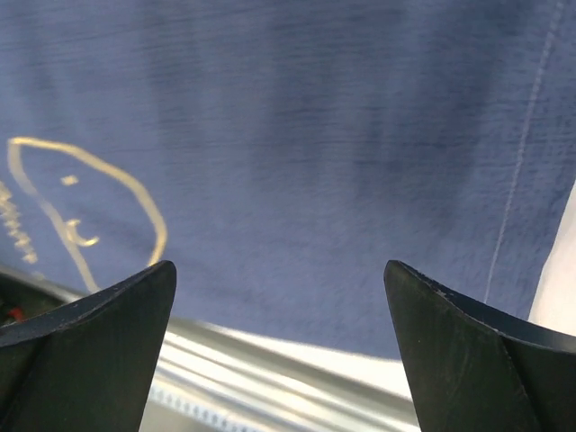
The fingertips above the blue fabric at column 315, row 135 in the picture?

no

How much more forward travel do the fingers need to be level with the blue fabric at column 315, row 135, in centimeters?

5.8

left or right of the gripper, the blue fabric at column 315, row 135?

right

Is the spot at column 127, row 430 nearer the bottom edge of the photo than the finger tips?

yes

